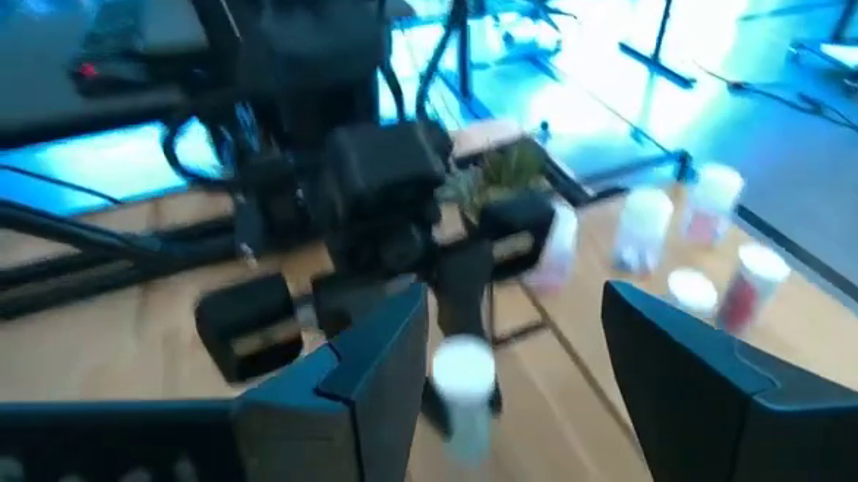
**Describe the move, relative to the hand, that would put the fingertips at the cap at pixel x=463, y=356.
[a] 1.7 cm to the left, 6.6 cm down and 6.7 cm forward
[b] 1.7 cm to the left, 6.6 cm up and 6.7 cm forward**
[a]

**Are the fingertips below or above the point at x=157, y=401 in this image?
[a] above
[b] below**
[a]

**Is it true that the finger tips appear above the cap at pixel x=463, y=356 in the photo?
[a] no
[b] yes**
[b]

